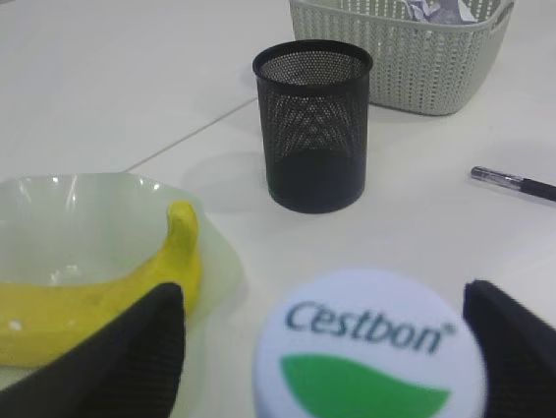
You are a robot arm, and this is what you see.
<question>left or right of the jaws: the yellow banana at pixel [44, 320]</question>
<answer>left</answer>
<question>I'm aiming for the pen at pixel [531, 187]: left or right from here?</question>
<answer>right</answer>
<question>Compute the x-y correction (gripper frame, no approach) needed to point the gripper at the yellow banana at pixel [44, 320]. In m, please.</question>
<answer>0.139 m left, 0.078 m down</answer>
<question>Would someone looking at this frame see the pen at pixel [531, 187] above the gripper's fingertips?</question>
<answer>yes</answer>
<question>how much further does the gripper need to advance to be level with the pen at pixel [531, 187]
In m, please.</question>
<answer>0.244 m</answer>
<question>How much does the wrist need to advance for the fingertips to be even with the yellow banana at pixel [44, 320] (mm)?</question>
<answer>104 mm</answer>
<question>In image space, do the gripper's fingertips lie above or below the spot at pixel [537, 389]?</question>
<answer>above</answer>
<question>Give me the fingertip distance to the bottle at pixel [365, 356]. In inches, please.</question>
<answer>2.2 in</answer>
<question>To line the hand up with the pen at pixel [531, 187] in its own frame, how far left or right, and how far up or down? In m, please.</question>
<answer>0.161 m right, 0.059 m down</answer>
